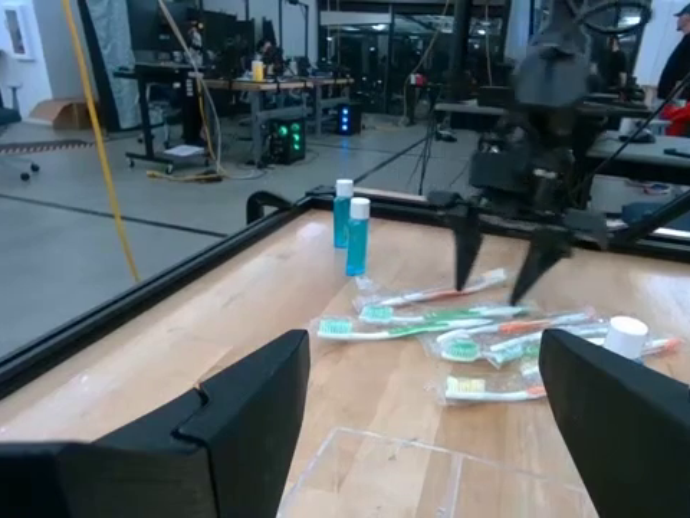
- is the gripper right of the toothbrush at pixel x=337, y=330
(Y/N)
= Y.
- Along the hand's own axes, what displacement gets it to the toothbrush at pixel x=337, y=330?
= 2.1 inches left; 6.2 inches down; 11.9 inches forward.
